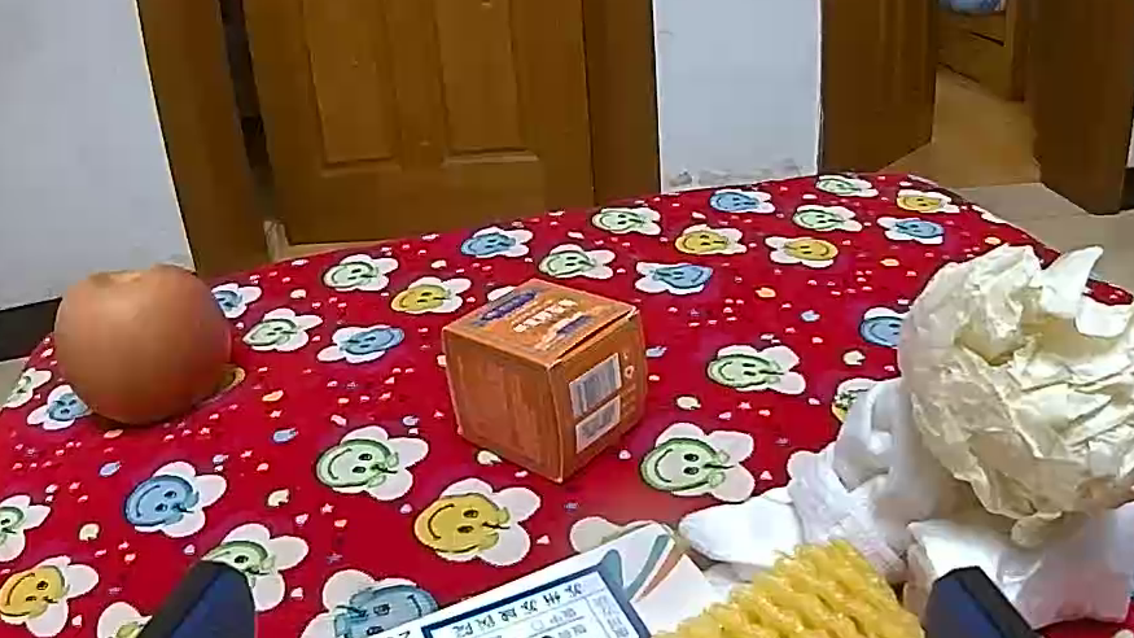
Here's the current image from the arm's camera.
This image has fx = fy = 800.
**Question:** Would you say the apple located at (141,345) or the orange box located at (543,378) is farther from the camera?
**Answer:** the apple

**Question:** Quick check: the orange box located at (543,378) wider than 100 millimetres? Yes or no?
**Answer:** no

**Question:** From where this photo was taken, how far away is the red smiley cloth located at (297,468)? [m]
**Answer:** 0.261 metres

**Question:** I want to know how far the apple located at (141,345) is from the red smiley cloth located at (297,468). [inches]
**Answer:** 3.4 inches

